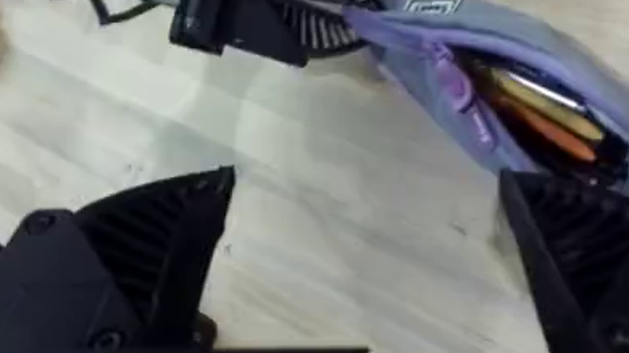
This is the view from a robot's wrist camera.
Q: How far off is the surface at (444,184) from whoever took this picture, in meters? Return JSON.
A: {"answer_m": 0.429}
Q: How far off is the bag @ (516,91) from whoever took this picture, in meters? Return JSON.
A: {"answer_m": 0.344}
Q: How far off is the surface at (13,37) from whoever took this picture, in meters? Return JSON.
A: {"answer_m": 0.734}
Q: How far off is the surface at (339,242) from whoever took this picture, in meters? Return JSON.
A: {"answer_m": 0.479}
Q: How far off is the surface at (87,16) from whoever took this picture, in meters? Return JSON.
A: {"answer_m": 0.659}
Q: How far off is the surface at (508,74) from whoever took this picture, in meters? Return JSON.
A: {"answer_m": 0.340}
